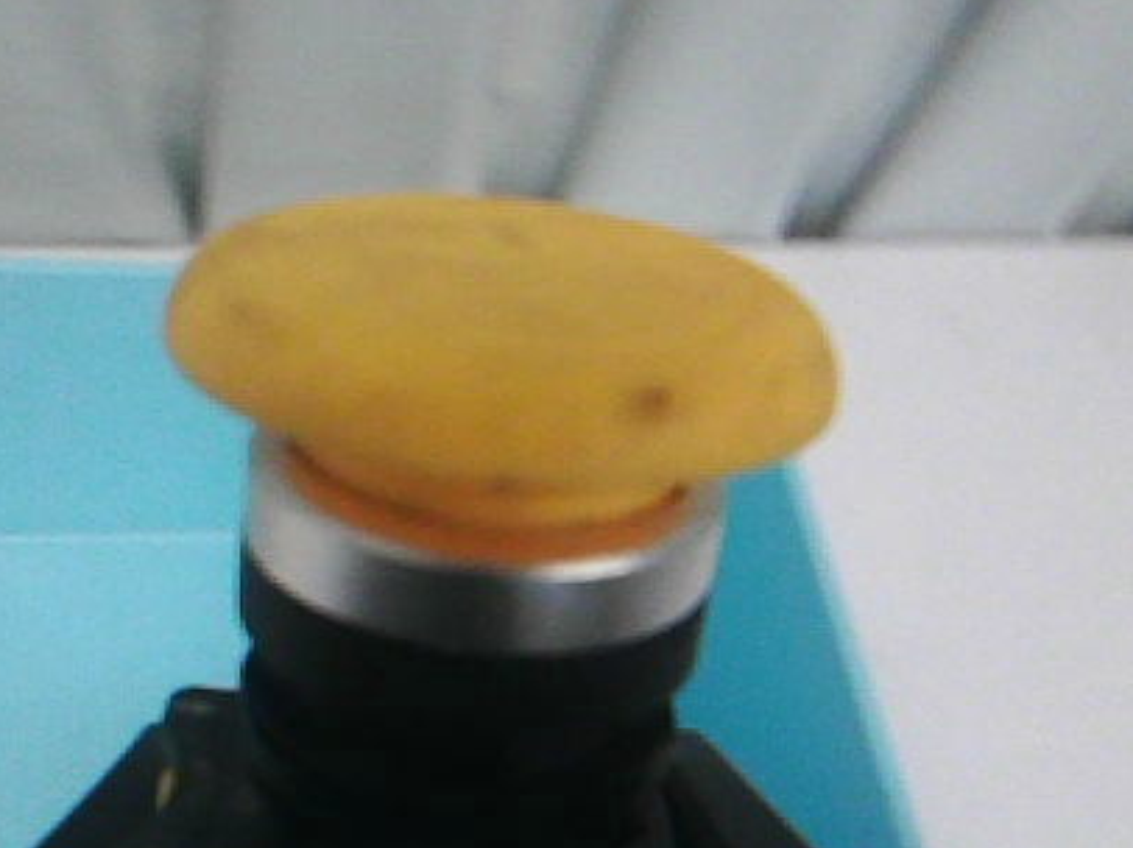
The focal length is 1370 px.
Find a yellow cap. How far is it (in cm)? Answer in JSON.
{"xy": [506, 366], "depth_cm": 8.0}
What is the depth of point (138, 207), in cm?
45.5
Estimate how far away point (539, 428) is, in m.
0.08
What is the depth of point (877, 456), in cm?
45.6
